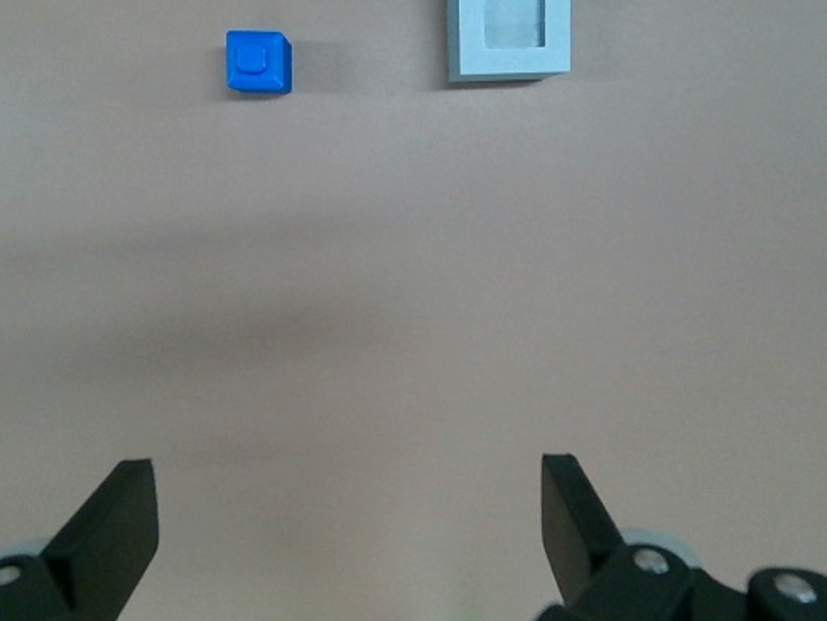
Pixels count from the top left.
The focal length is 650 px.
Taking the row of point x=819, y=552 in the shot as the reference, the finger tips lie above it.
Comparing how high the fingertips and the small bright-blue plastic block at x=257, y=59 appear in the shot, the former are lower.
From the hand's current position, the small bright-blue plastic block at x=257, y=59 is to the left.
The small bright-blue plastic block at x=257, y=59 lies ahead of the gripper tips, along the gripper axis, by 15.0 in.
